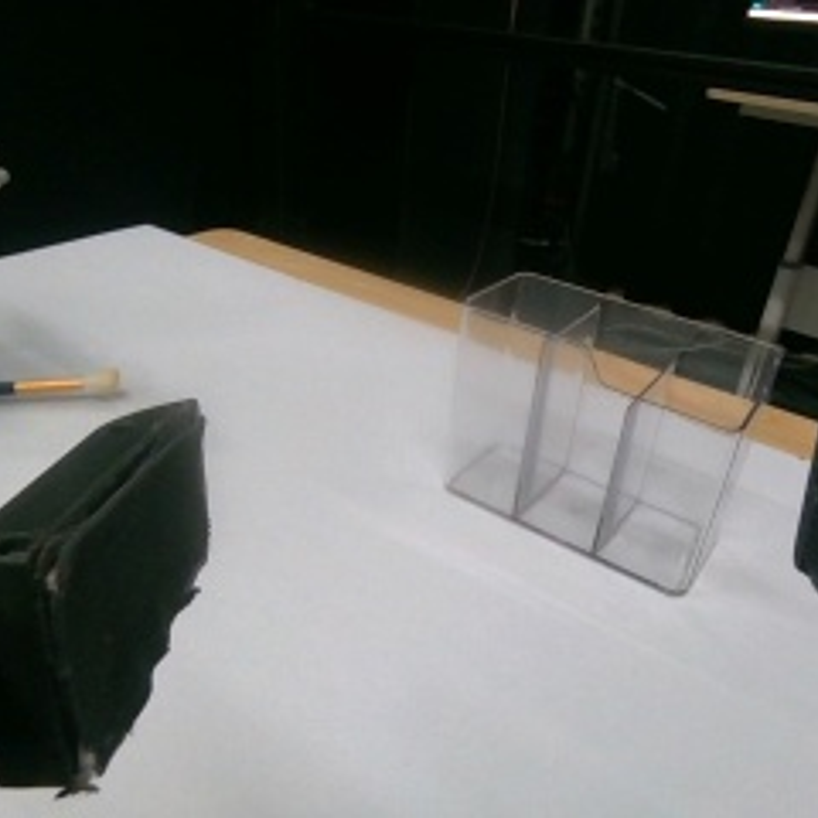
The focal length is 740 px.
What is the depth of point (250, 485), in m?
0.37
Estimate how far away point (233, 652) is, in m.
0.28
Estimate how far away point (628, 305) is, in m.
0.34
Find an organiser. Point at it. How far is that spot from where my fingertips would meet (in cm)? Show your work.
Where the fingertips would meet: at (486, 451), depth ≈ 11.2 cm
Organiser: at (611, 390), depth ≈ 30.1 cm
Forward = object depth - fingertip depth = 30.1 - 11.2 = 18.9 cm
Right of the fingertips ≈ 6.6 cm
Down from the fingertips ≈ -1.4 cm
Distance = sqrt(forward^2 + right^2 + down^2) = sqrt(18.9^2 + 6.6^2 + (-1.4)^2) = 20.1 cm
